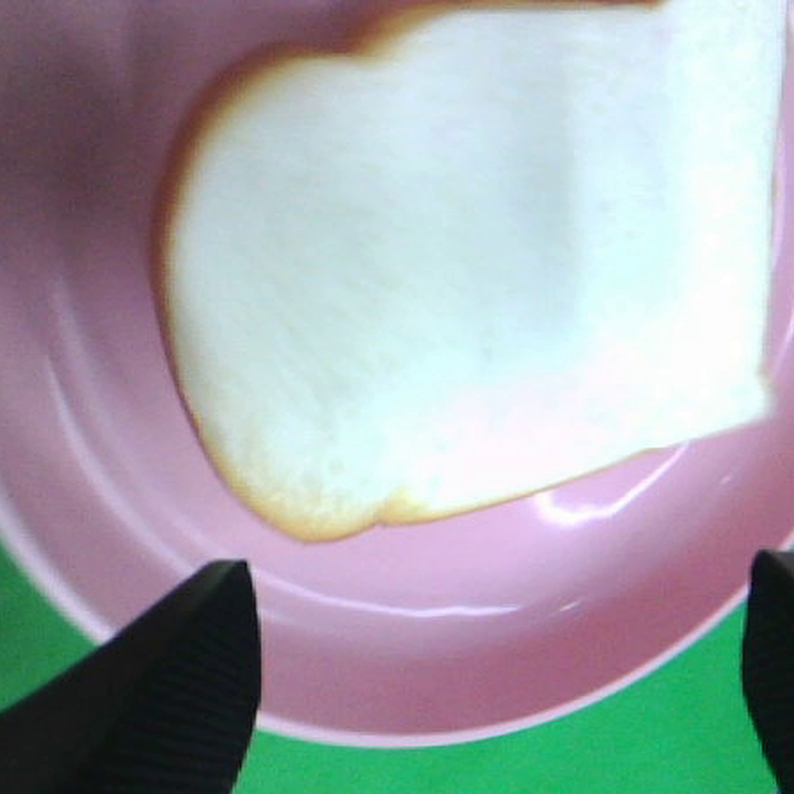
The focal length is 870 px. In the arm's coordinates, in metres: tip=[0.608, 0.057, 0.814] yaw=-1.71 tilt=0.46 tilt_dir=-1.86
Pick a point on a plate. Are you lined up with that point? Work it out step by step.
Plate: pixel (485, 622)
Where the gripper would land: (368, 446)
Gap right in the image ≈ 0.032 m
Gap up in the image ≈ -0.062 m
Image right, in the arm's axes = (cos(yaw), sin(yaw)) = (cos(-1.71), sin(-1.71)) = (-0.139, -0.990)
Image up, in the arm's axes = (-sin(yaw), cos(yaw)) = (0.990, -0.139)
Move = gap right × image right + gap up × image up = 0.032 × (-0.139, -0.990) + (-0.062) × (0.990, -0.139) = (-0.066, -0.023) m
New position = tip + move = (0.608, 0.057) + (-0.066, -0.023) = (0.542, 0.034) m
Distance to move = √((-0.066)² + (-0.023)²) = 0.070 m
Lined up (within 0.02 m)? 0.070 ≥ 0.02, so no
